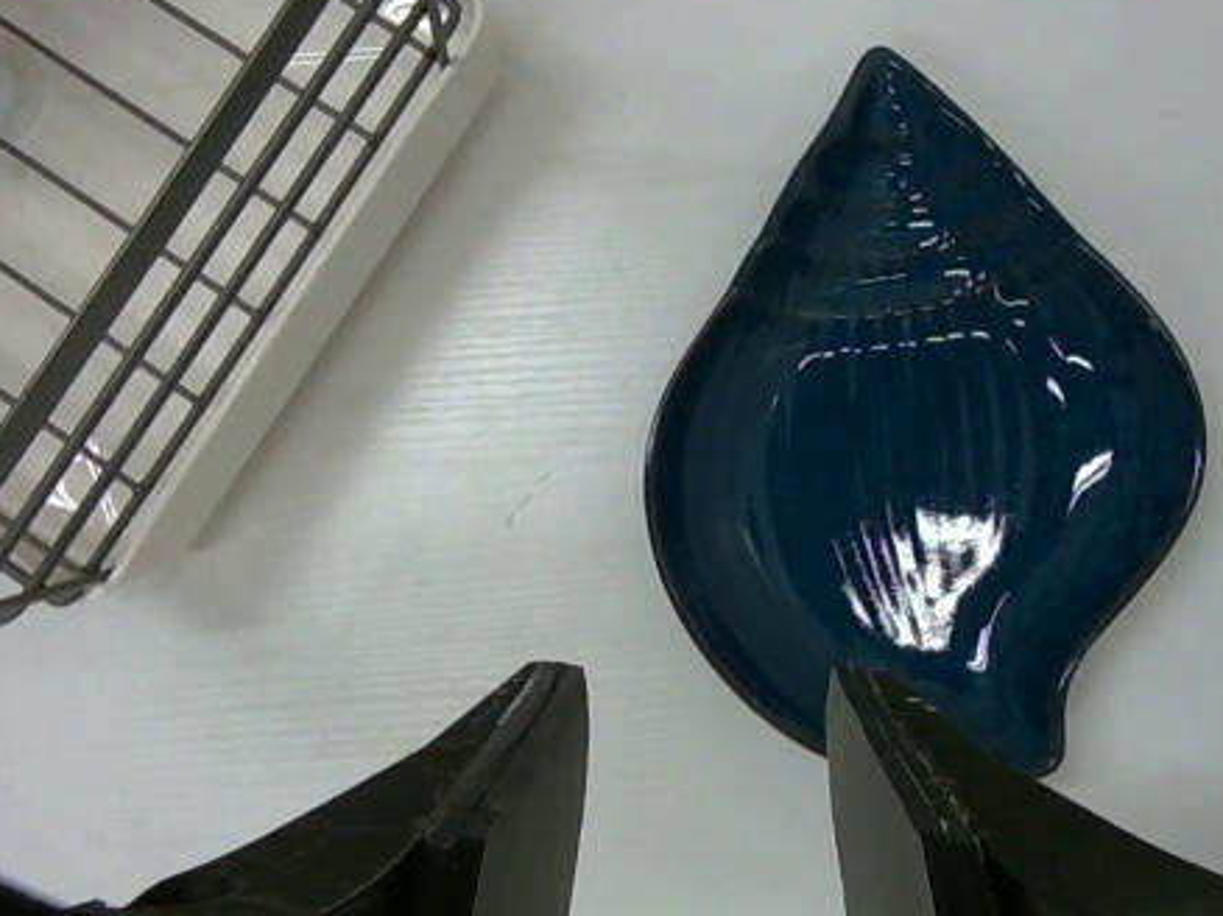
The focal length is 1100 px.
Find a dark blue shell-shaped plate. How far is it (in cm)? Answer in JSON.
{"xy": [925, 448], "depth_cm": 32.6}
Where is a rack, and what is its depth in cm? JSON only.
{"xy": [143, 107], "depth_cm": 35.7}
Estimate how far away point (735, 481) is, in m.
0.325
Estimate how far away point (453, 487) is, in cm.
36.1
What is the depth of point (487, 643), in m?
0.359
